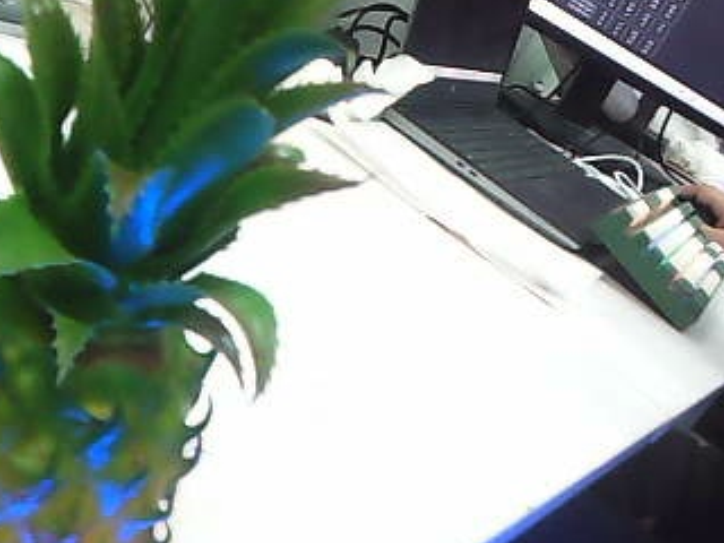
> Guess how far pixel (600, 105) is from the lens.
169.8 centimeters
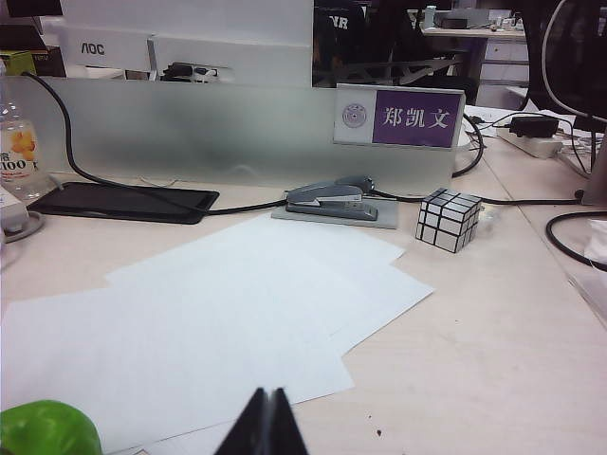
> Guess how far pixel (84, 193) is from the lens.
67.9 centimeters
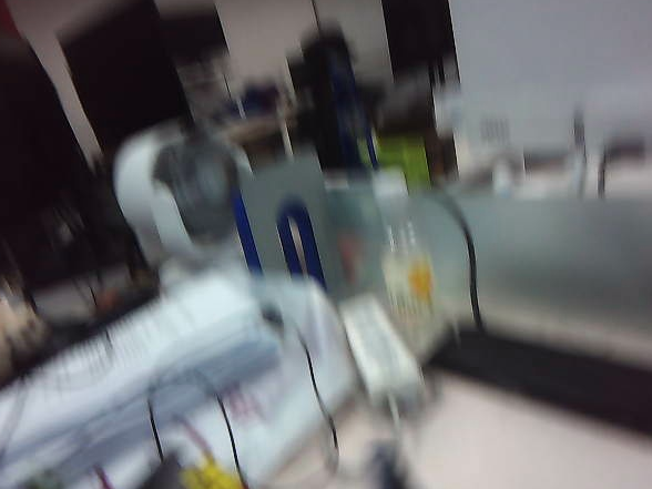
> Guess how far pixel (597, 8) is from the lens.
60.9 centimeters
